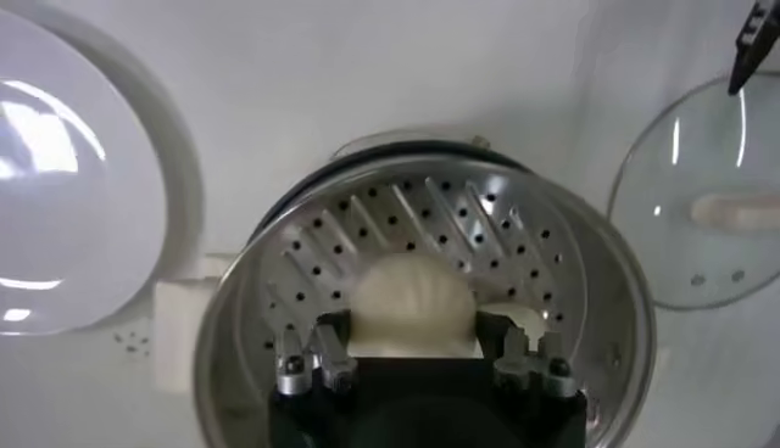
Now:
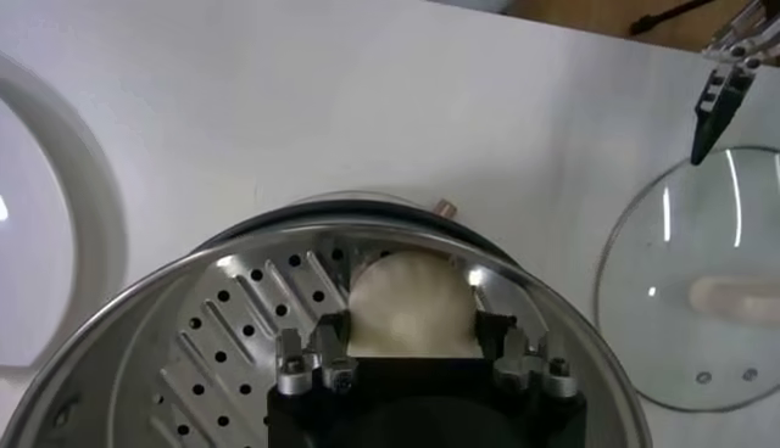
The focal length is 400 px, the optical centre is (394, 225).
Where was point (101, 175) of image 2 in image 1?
[176, 128]
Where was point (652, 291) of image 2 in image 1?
[658, 210]
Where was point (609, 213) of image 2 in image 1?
[625, 141]
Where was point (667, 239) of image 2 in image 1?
[674, 162]
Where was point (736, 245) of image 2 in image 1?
[738, 165]
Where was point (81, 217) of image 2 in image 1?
[162, 166]
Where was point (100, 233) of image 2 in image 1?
[180, 179]
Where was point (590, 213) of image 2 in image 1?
[607, 142]
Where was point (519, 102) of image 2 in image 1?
[546, 41]
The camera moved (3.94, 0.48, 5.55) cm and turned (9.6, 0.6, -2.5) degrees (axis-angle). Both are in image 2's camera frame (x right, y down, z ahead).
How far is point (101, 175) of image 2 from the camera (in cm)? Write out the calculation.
In image 1: (176, 128)
Lens distortion: small
Without the rotation = (176, 128) rotated by (-9.6, -0.6, 2.5) degrees = (180, 187)
Shift in x = 180 − 101 = 79 px
Pixels from centre = 180 − 394 = -214 px
Depth = (focal length × move right − pixels from centre × move ahead) ÷ shift = (400 × 3.94 − (-214) × 5.55) ÷ 79 = (1576 − (-1187.7)) ÷ 79 = 2763.7 ÷ 79 = 35.0 cm
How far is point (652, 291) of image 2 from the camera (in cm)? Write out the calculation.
In image 1: (658, 210)
Lens distortion: small
Without the rotation = (658, 210) rotated by (-9.6, -0.6, 2.5) degrees = (654, 289)
Shift in x = 654 − 652 = 2 px, too small to triangulate
Depth ≈ 41.1 cm
